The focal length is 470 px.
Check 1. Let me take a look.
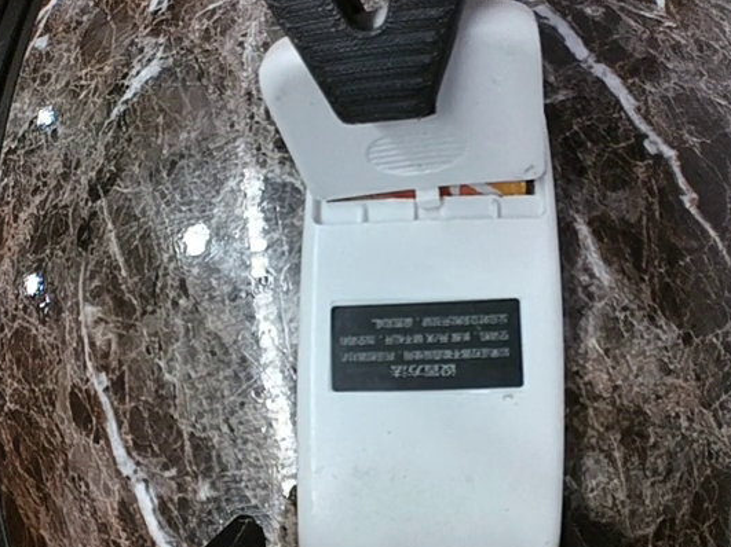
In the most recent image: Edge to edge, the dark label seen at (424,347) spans 0.7 in.
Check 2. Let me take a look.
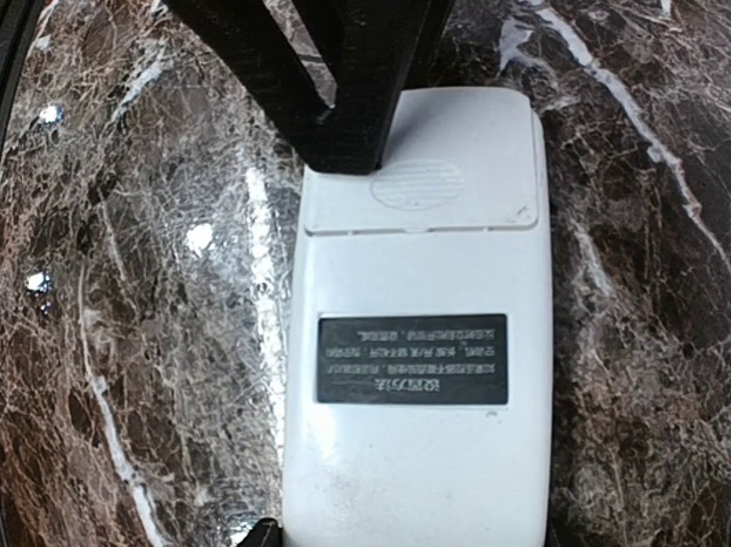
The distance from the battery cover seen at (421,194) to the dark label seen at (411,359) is 1.3 in.
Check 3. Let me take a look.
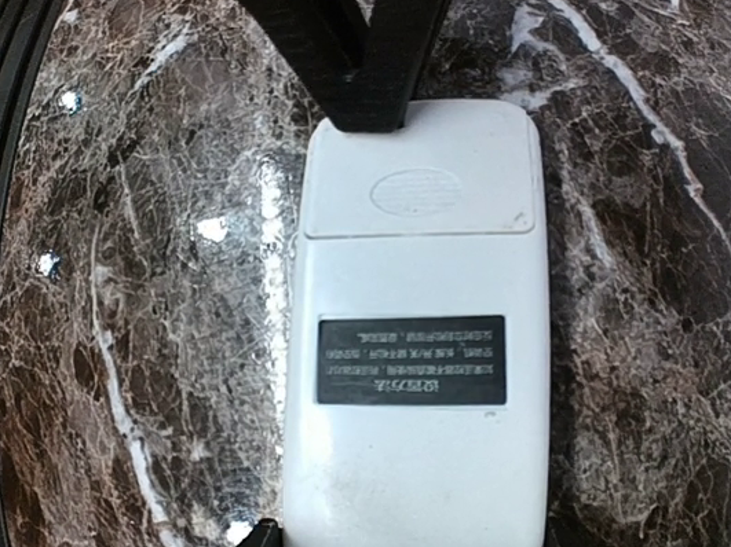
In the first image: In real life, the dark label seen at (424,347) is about 1.4 in long.
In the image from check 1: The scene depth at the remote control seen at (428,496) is 3.3 in.
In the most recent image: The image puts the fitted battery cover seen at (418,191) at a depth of 3.8 in.
